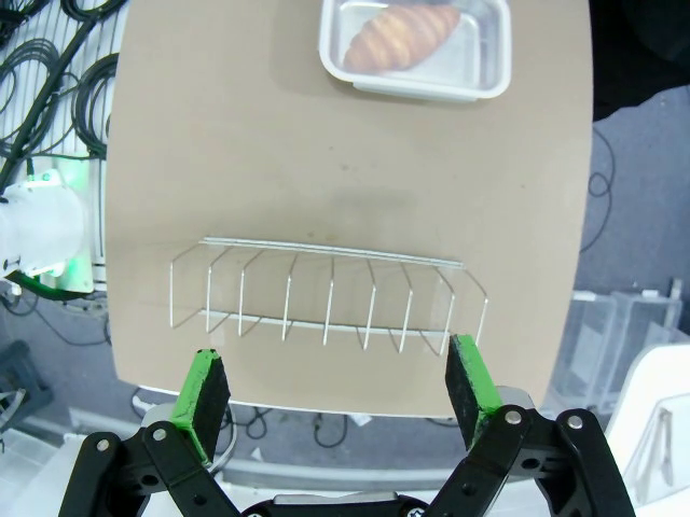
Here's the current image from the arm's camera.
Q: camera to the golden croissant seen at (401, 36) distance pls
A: about 34.5 centimetres
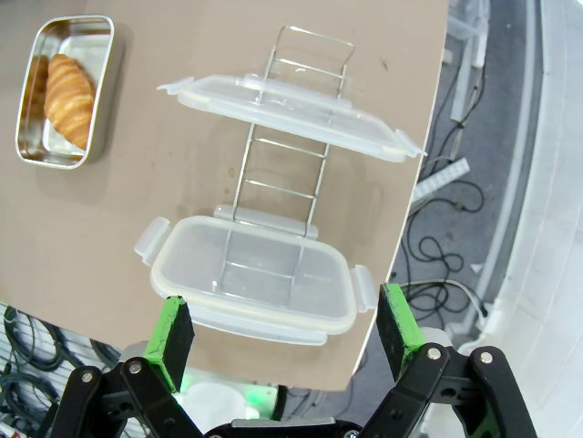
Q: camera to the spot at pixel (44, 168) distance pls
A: about 36.6 centimetres
